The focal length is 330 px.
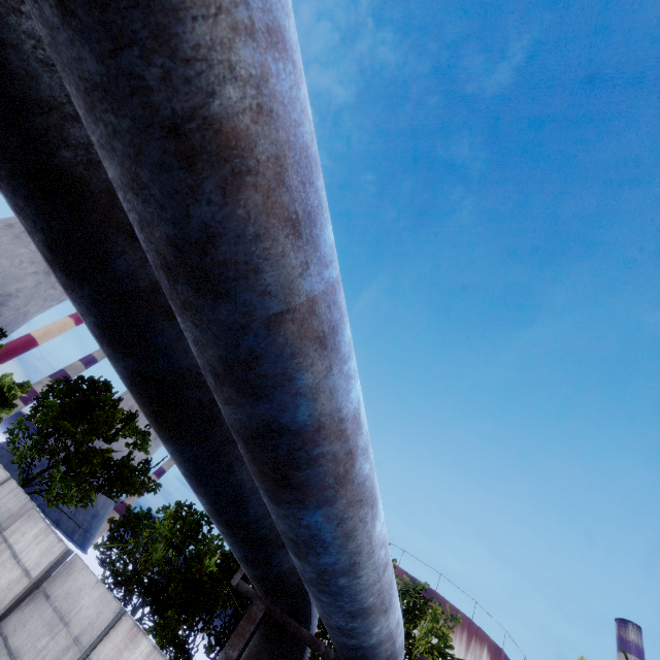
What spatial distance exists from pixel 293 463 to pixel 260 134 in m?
1.06

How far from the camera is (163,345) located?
154 centimetres

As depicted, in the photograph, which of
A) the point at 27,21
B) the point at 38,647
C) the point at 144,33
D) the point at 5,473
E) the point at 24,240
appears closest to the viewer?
the point at 144,33

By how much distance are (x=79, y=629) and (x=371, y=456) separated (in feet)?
35.9

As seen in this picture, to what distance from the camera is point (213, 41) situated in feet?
2.13

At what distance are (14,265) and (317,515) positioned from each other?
97078 millimetres

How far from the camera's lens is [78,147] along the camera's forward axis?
3.81 ft

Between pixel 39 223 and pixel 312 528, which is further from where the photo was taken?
pixel 312 528

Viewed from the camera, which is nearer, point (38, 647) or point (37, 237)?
point (37, 237)

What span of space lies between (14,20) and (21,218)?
2.02 feet

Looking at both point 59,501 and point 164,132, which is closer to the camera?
point 164,132

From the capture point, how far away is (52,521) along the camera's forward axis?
7569 cm

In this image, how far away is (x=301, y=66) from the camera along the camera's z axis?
854mm

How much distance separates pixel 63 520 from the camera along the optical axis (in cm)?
7788

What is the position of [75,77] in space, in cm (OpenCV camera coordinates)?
(-53, -53, 69)

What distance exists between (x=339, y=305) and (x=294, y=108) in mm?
569

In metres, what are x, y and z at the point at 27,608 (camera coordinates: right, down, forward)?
(-7.77, 7.16, 8.47)

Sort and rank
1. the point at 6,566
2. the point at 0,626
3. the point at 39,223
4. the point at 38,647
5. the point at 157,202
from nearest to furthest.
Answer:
1. the point at 157,202
2. the point at 39,223
3. the point at 38,647
4. the point at 0,626
5. the point at 6,566

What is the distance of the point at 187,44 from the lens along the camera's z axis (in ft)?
2.09

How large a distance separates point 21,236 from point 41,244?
9938 cm

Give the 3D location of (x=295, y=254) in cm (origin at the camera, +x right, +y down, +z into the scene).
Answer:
(-9, -21, 90)

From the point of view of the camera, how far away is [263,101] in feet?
2.42

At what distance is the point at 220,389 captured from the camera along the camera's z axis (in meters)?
1.12
